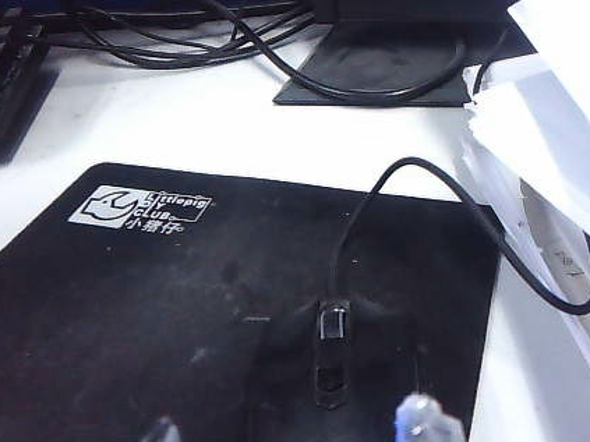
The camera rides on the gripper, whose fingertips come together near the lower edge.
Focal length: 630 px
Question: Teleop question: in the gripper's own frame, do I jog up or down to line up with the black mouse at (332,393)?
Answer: down

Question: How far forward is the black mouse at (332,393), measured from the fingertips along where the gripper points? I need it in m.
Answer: 0.082 meters

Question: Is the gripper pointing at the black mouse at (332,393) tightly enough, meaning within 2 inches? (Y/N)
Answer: N

